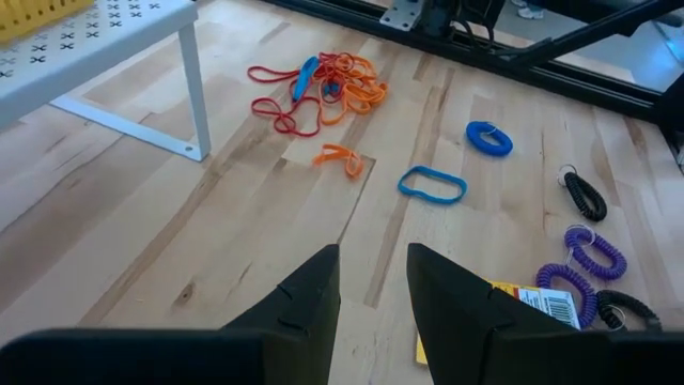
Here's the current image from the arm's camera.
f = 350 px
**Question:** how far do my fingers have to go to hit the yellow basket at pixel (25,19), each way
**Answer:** Travel 16.7 cm to the left, 7.9 cm up and 9.0 cm forward.

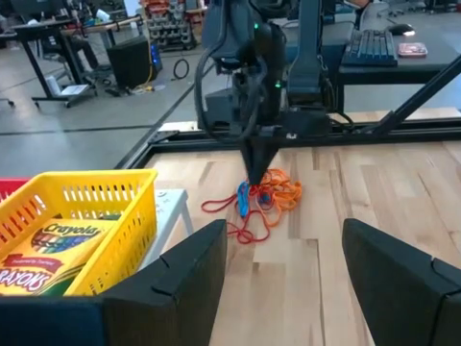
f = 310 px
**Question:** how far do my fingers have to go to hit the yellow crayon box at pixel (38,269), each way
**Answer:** Travel 15.2 cm to the left, 7.0 cm down and 6.9 cm forward.

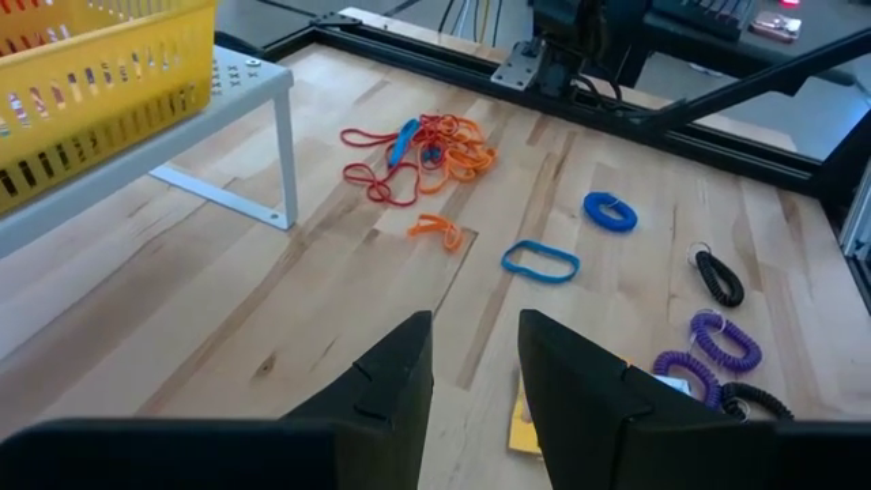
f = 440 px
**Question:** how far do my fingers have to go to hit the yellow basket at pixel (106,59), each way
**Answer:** Travel 14.6 cm to the left, 6.8 cm up and 9.7 cm forward.

